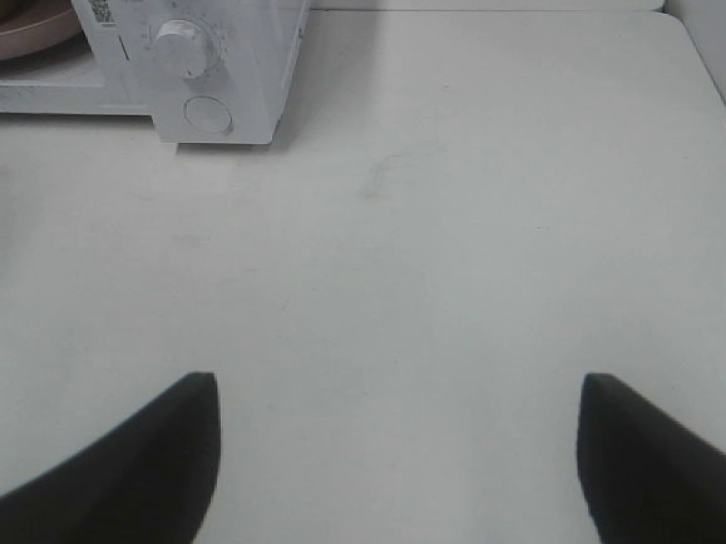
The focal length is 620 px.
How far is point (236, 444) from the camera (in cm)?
36.3
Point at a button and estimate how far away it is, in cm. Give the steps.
Location: (207, 114)
Endpoints: (184, 115), (230, 115)
Apparent size = 230 - 184 = 46 px
Physical size ≈ 3.6 cm
Distance = focal length · physical size / apparent size = 620 · 3.6 / 46 = 48.5 cm
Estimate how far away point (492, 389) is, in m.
0.383
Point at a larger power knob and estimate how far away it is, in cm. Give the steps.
Location: (184, 50)
Endpoints: (159, 66), (206, 31)
Apparent size = √((206 - 159)² + (66 - 31)²) = 59 px
Physical size ≈ 4.2 cm
Distance = focal length · physical size / apparent size = 620 · 4.2 / 59 = 44.1 cm
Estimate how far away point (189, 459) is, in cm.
10.2
